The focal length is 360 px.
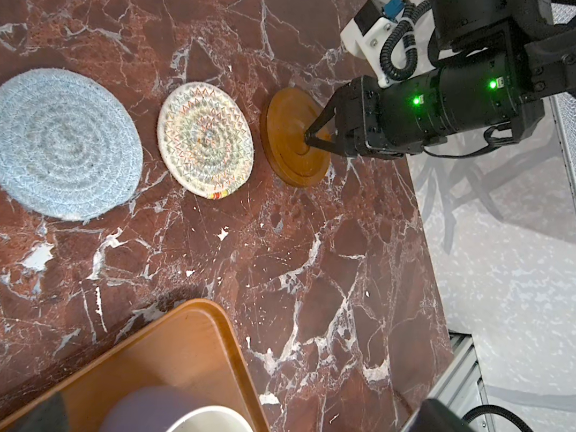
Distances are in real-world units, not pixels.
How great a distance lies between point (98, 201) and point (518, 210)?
621mm

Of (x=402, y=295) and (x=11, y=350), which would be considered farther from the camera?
(x=402, y=295)

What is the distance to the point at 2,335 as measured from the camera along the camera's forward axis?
20.6cm

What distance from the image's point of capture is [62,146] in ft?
0.785

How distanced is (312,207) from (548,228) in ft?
1.300

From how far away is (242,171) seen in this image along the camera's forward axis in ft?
1.178

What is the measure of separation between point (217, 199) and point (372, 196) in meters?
0.277

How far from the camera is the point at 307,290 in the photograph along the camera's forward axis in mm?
416

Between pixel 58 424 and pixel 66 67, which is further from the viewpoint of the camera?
pixel 66 67

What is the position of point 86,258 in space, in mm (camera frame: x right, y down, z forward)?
(-149, 29, 248)

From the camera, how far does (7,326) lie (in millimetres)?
209

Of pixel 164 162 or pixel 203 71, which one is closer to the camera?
pixel 164 162

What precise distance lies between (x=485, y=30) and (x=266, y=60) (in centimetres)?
21.6

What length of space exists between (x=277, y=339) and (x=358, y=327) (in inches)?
5.56

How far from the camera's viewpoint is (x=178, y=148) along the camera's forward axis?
30.9 cm

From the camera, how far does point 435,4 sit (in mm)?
306

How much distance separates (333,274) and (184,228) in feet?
0.691

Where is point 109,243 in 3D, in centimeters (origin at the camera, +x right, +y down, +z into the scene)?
(-13.9, 2.0, 26.2)

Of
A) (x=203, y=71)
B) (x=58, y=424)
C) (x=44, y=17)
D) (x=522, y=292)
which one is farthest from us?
(x=522, y=292)

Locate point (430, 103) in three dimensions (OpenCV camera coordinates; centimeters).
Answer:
(11.7, -9.0, 32.6)

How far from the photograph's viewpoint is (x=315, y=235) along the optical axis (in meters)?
0.439

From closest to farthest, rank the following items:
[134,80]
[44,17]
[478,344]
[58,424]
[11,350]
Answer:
1. [58,424]
2. [11,350]
3. [44,17]
4. [134,80]
5. [478,344]

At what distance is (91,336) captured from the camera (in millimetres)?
244
